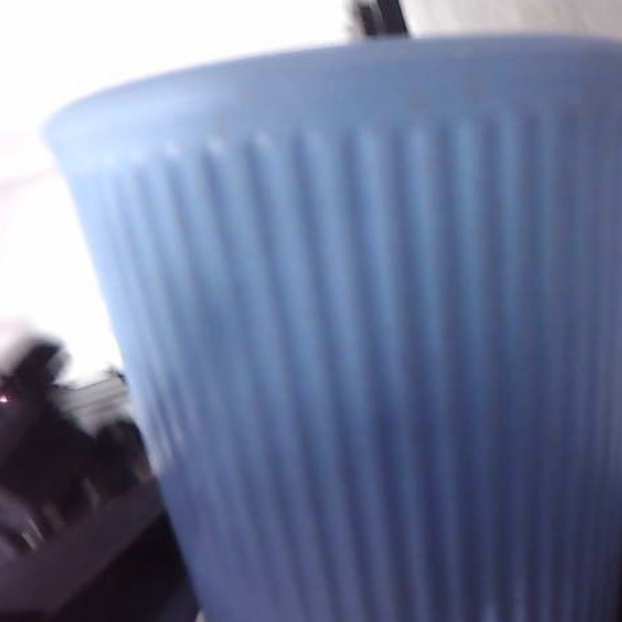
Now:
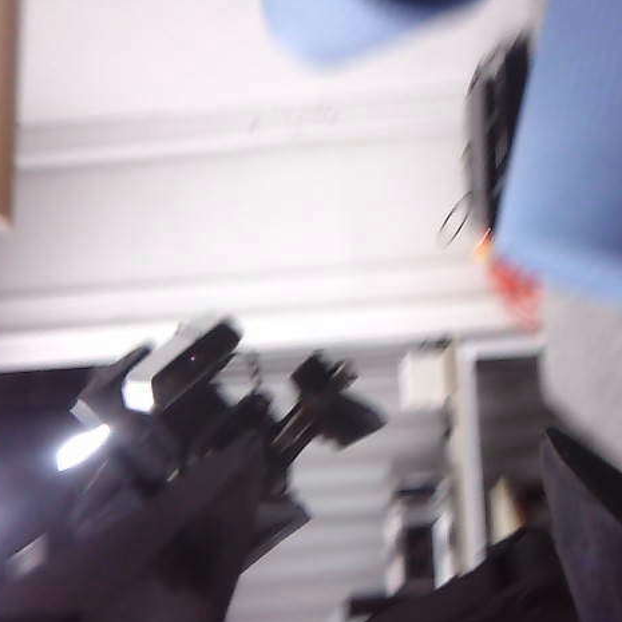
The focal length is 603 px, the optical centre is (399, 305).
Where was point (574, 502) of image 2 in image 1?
on the gripper
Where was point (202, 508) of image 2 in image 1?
on the gripper
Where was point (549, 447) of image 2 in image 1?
on the gripper
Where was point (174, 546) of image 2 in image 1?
on the gripper
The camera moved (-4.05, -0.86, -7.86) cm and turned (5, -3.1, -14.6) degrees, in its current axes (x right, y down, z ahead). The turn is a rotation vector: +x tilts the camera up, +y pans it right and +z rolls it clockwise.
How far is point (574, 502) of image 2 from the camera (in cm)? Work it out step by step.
In image 1: it moves with the camera, so can't triangulate
Depth ~ 10.3 cm
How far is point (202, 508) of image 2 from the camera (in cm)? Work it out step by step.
In image 1: it moves with the camera, so can't triangulate
Depth ~ 9.2 cm
